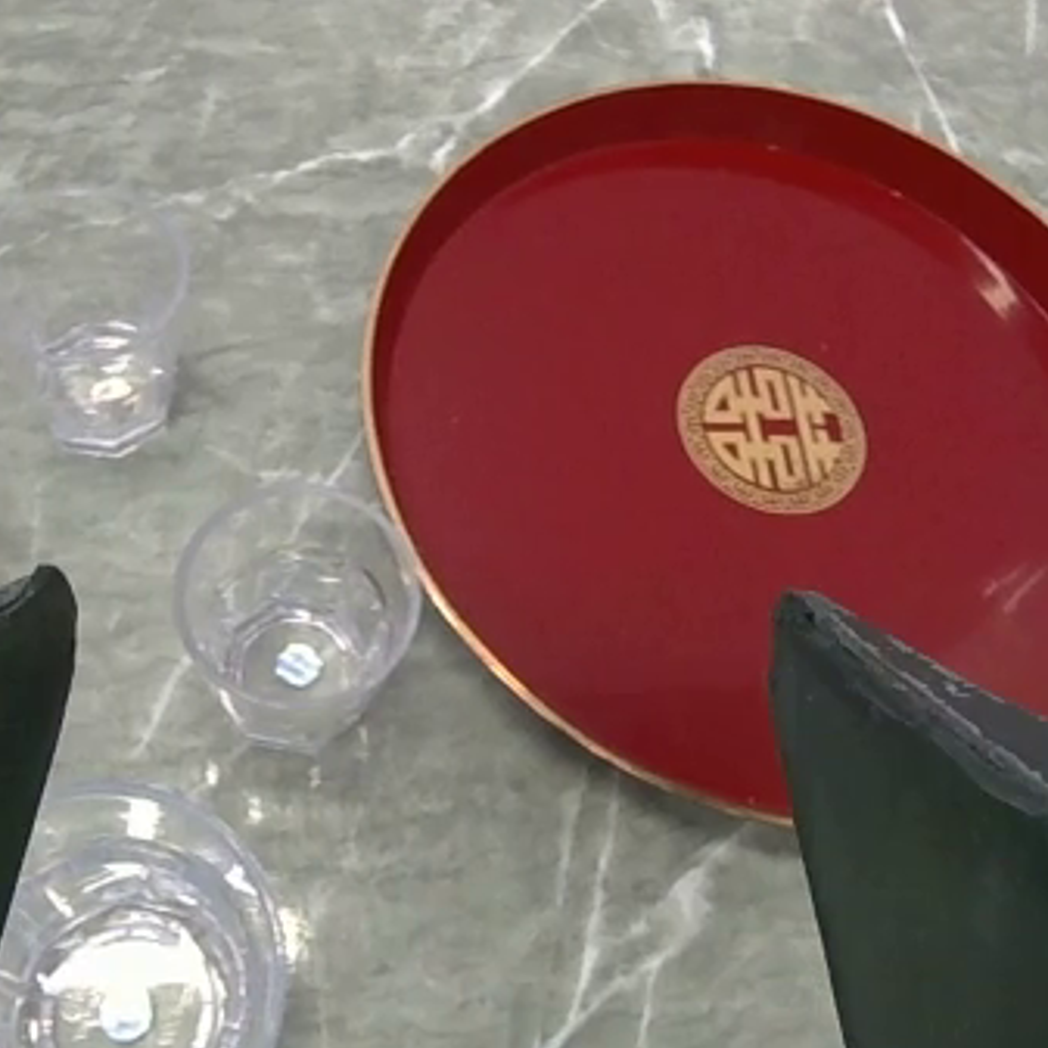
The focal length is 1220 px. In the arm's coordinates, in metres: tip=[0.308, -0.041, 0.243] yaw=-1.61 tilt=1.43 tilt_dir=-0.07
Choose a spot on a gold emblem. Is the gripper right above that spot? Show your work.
Gold emblem: at (769, 427)
Where the gripper would land: (323, 944)
Offset right in the picture ≈ 0.150 m
Offset up in the picture ≈ 0.182 m
Picture right, in the arm's axes = (cos(yaw), sin(yaw)) = (cos(-1.61), sin(-1.61)) = (-0.039, -0.999)
Picture up, in the arm's axes = (-sin(yaw), cos(yaw)) = (0.999, -0.039)
Move = offset right × picture right + offset up × picture up = 0.150 × (-0.039, -0.999) + 0.182 × (0.999, -0.039) = (0.176, -0.157) m
Target = tip + move = (0.308, -0.041) + (0.176, -0.157) = (0.484, -0.198) m
Length of the move = √(0.176² + (-0.157)²) = 0.236 m
Lined up (within 0.02 m)? 0.236 ≥ 0.02, so no
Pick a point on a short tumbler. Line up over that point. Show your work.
Short tumbler: at (293, 592)
Where the gripper would land: (323, 944)
Offset right in the picture ≈ -0.016 m
Offset up in the picture ≈ 0.106 m
Picture right, in the arm's axes = (cos(yaw), sin(yaw)) = (cos(-1.61), sin(-1.61)) = (-0.039, -0.999)
Picture up, in the arm's axes = (-sin(yaw), cos(yaw)) = (0.999, -0.039)
Move = offset right × picture right + offset up × picture up = -0.016 × (-0.039, -0.999) + 0.106 × (0.999, -0.039) = (0.107, 0.012) m
Target = tip + move = (0.308, -0.041) + (0.107, 0.012) = (0.415, -0.029) m
Length of the move = √(0.107² + 0.012²) = 0.108 m
Lined up to begin with (within 0.02 m)? 0.108 ≥ 0.02, so no
